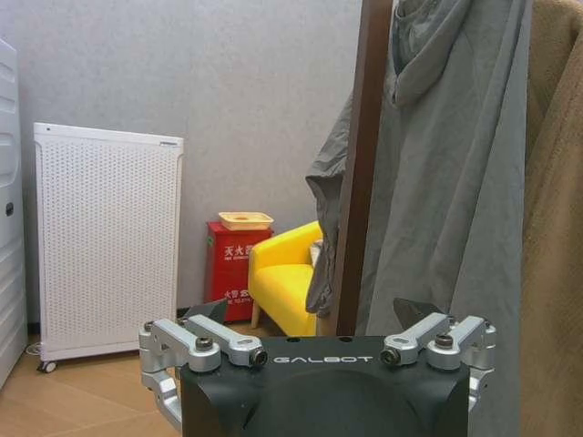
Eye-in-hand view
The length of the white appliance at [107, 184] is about 1.02 metres.
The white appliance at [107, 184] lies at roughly 1.53 metres from the camera.
